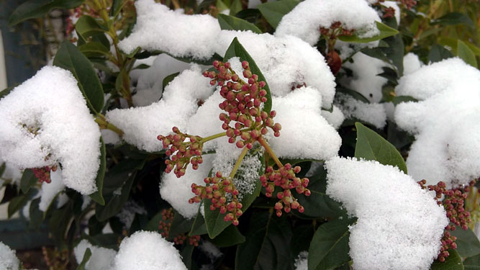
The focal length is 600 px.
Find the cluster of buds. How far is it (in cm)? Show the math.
Location: (242, 104)
Opposite edges: (224, 63), (257, 139)
Size in pixels = √((257 − 224)² + (139 − 63)²) = 83 px
Physical size ≈ 4.8 cm
Depth = focal length × physical size ÷ size in pixels = 600 × 4.8 ÷ 83 = 34.7 cm
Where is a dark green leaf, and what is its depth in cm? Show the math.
Location: (253, 66)
Opposite edges: (233, 39), (270, 109)
Size in pixels = √((270 − 233)² + (109 − 39)²) = 79 px
Physical size ≈ 5.0 cm
Depth = focal length × physical size ÷ size in pixels = 600 × 5.0 ÷ 79 = 38.0 cm
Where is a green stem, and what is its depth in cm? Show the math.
Location: (238, 162)
Opposite edges: (230, 178), (246, 147)
Size in pixels = √((246 − 230)² + (178 − 147)²) = 35 px
Physical size ≈ 2.0 cm
Depth = focal length × physical size ÷ size in pixels = 600 × 2.0 ÷ 35 = 34.3 cm
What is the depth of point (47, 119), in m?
0.400
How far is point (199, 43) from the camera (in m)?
0.464
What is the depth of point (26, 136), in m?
0.394
